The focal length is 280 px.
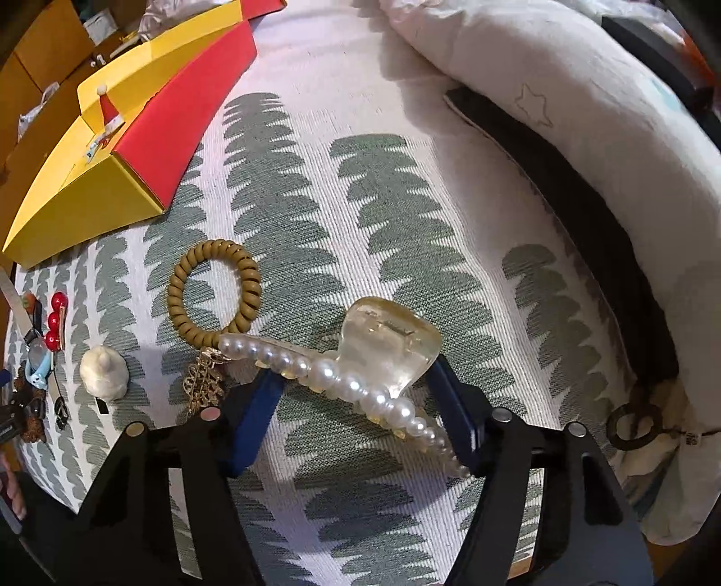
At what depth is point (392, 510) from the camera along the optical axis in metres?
0.09

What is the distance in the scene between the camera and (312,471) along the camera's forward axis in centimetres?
10.1

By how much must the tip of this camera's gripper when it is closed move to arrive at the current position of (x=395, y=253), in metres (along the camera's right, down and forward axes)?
(0.018, -0.054, 0.003)

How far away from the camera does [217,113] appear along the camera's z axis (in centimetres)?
17.2

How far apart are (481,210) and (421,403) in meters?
0.11

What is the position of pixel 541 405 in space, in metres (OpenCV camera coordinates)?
(0.090, 0.056, 0.104)

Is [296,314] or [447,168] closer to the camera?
[296,314]

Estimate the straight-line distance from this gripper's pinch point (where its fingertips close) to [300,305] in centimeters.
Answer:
4.0

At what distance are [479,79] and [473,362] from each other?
18.5 cm

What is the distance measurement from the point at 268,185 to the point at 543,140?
0.586 feet

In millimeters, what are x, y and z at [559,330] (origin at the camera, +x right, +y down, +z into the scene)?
(108, 22, 118)

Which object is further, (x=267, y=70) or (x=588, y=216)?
(x=267, y=70)

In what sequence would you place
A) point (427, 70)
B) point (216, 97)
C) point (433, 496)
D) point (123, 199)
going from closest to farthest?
point (433, 496)
point (123, 199)
point (216, 97)
point (427, 70)

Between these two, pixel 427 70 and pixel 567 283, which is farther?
pixel 427 70

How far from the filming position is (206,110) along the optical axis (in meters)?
0.16

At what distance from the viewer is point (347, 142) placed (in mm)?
153

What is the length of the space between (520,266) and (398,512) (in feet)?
0.45

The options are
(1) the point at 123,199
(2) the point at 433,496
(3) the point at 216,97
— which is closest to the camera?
(2) the point at 433,496

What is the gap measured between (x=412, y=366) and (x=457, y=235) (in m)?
0.08

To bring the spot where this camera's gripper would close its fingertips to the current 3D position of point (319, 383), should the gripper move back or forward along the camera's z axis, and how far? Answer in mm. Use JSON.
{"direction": "back", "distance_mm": 41}

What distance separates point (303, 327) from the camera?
4.72 inches

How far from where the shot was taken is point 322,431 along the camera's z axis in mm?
107

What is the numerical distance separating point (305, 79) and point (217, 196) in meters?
0.14

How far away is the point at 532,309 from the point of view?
12.3 cm

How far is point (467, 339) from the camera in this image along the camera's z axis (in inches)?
4.64

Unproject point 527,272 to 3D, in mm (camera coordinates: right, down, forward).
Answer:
(93, -9, 131)

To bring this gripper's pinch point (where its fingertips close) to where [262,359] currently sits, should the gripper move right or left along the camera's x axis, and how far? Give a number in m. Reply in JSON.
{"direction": "left", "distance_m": 0.034}
